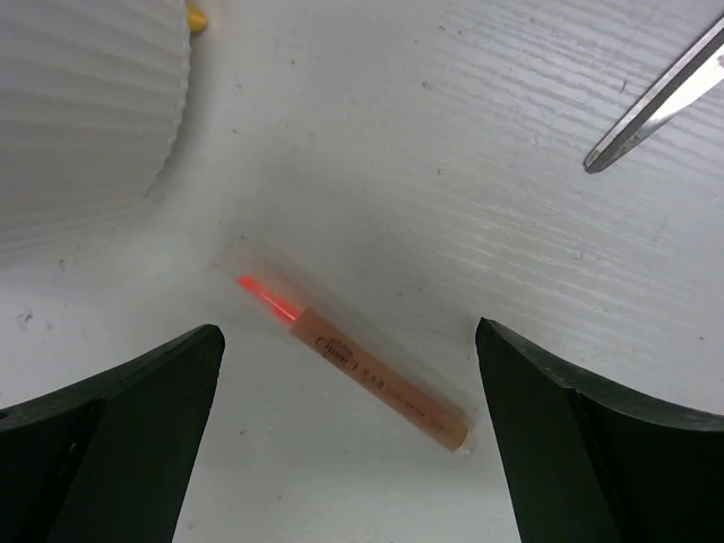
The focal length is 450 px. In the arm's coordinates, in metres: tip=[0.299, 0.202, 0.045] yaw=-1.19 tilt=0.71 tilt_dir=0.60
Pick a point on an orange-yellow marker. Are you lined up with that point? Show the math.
Orange-yellow marker: at (446, 427)
Spot straight below the gripper: (359, 317)
Gap right in the picture ≈ 0.032 m
Gap up in the picture ≈ -0.043 m
Picture right, in the arm's axes = (cos(yaw), sin(yaw)) = (cos(-1.19), sin(-1.19)) = (0.372, -0.928)
Picture up, in the arm's axes = (-sin(yaw), cos(yaw)) = (0.928, 0.372)
Move = gap right × picture right + gap up × picture up = 0.032 × (0.372, -0.928) + (-0.043) × (0.928, 0.372) = (-0.028, -0.046) m
New position = tip + move = (0.299, 0.202) + (-0.028, -0.046) = (0.271, 0.156) m
Length of the move = √((-0.028)² + (-0.046)²) = 0.054 m
Lined up (within 0.02 m)? 0.054 ≥ 0.02, so no
